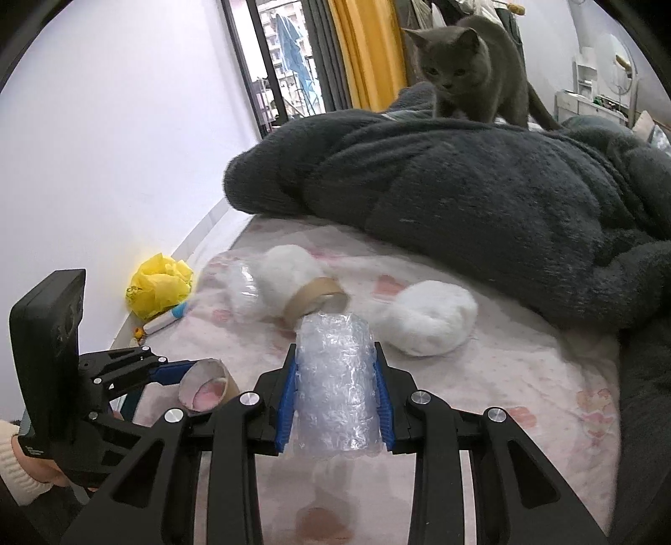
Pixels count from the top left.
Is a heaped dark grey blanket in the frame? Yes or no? Yes
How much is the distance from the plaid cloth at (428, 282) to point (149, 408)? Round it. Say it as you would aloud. No plaid cloth in view
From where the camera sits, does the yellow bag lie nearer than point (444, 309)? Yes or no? No
